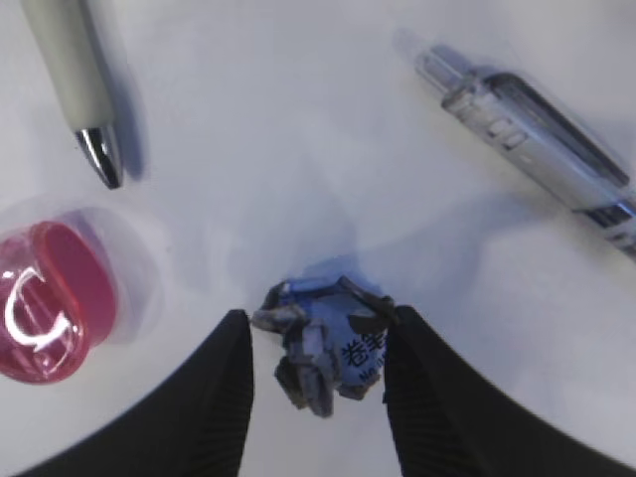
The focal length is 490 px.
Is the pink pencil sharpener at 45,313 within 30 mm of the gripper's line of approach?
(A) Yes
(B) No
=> (B)
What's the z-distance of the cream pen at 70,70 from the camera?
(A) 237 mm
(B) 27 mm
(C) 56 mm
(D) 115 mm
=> (D)
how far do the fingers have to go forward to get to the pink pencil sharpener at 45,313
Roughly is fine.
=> 7 mm
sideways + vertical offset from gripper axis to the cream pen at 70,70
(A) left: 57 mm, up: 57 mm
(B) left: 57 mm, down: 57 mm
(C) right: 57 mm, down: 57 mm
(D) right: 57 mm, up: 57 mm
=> (A)
